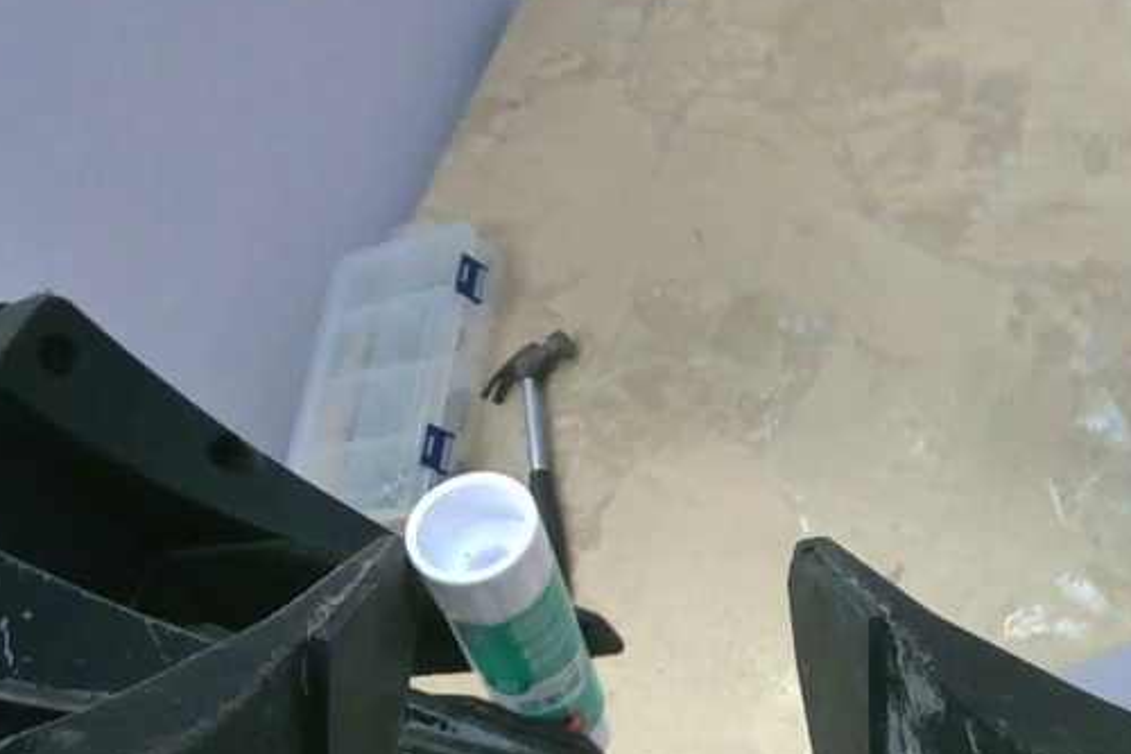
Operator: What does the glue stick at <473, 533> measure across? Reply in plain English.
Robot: The glue stick at <473, 533> measures 1.8 cm across.
